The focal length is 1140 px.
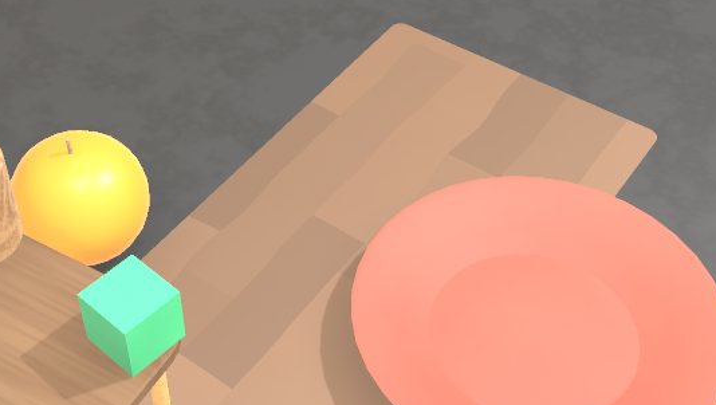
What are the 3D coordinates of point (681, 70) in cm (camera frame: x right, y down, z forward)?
(22.0, -9.0, 79.0)

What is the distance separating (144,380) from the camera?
0.491 m

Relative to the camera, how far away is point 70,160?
612 mm

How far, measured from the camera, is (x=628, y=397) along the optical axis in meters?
0.599

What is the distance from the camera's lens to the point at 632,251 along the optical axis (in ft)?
2.155

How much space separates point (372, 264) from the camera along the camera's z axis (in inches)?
24.91

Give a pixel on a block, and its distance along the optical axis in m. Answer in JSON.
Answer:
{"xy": [132, 314], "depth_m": 0.476}

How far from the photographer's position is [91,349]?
50.1 cm

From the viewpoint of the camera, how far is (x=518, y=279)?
65.3cm

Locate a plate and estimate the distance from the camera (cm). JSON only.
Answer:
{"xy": [542, 326], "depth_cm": 63.1}

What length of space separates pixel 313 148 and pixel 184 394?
0.198 m

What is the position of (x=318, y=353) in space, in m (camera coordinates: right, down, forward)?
(-0.021, 0.082, 0.618)

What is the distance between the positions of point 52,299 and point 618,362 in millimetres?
298

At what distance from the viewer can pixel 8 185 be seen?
520mm

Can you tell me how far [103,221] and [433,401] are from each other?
0.199 meters
